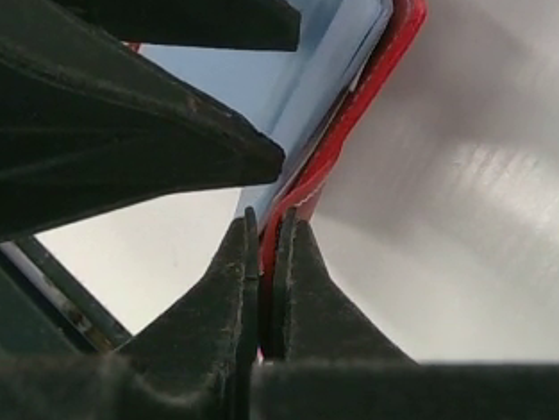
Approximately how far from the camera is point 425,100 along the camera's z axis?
0.221 metres

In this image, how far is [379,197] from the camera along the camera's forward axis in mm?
240

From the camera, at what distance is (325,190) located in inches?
9.89

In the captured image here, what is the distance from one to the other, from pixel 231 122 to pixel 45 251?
0.727 feet

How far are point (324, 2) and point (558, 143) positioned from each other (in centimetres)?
8.4

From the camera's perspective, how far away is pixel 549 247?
212 mm

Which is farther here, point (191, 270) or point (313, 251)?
point (191, 270)

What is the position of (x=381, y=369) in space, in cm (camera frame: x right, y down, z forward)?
(0.5, 0.8, 3.5)

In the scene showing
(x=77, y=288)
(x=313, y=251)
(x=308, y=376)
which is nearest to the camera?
(x=308, y=376)

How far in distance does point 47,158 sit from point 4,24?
44mm

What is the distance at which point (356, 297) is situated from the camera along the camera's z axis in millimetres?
256

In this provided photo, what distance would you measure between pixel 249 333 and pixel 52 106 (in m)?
0.078

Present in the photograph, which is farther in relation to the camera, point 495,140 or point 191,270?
point 191,270

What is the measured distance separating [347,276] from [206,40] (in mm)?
102

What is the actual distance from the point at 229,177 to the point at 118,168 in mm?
27

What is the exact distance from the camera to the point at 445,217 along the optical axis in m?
0.228

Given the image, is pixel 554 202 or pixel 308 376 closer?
pixel 308 376

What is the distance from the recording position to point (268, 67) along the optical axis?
0.770 feet

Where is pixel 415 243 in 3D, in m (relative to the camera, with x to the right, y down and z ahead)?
(0.046, 0.011, 0.237)

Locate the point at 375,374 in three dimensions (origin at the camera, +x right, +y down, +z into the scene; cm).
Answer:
(0.5, 0.8, 3.5)

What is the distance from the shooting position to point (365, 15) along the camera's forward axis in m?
0.210

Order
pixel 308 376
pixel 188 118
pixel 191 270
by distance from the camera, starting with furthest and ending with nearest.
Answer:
pixel 191 270 > pixel 188 118 > pixel 308 376

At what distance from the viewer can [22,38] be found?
0.381 feet
